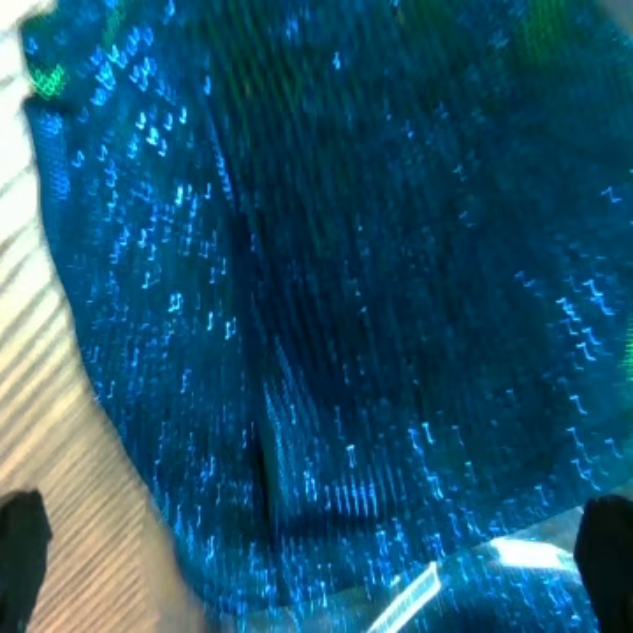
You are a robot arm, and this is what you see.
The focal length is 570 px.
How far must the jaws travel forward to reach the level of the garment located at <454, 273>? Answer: 0.074 meters
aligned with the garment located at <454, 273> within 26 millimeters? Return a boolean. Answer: False
